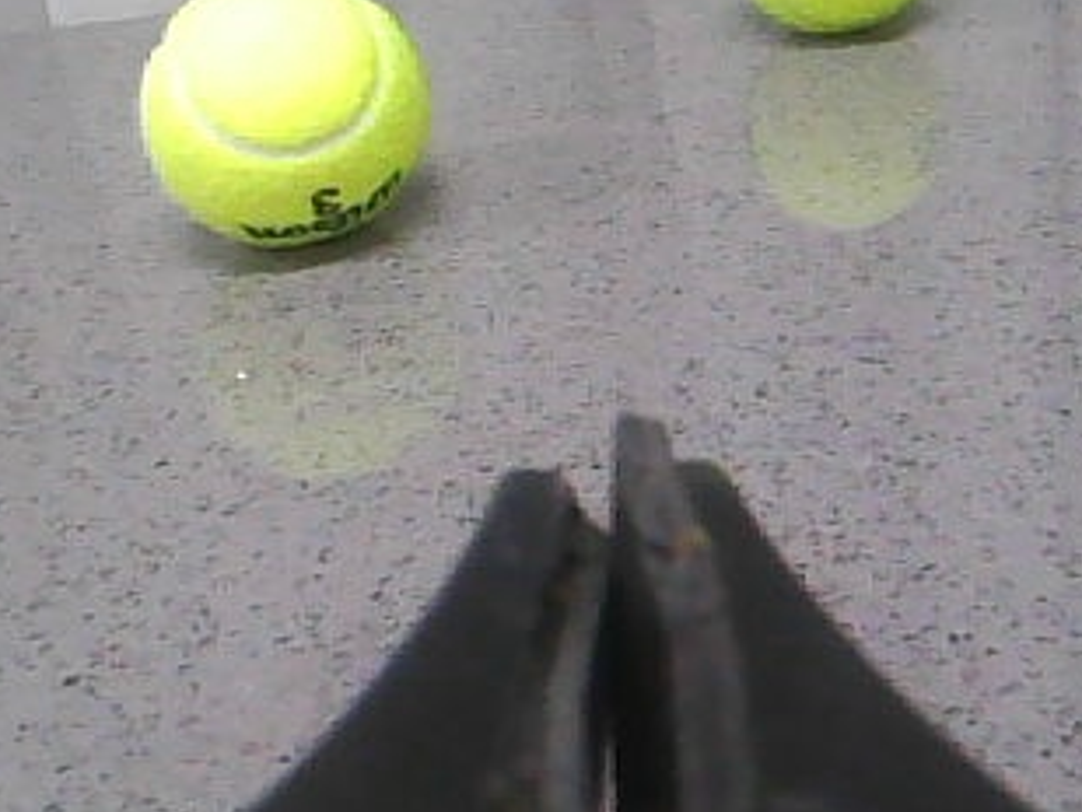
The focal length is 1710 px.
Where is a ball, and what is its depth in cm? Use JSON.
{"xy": [285, 89], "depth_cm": 41.3}
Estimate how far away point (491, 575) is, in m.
0.10
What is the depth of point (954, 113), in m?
0.47
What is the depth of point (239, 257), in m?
0.44
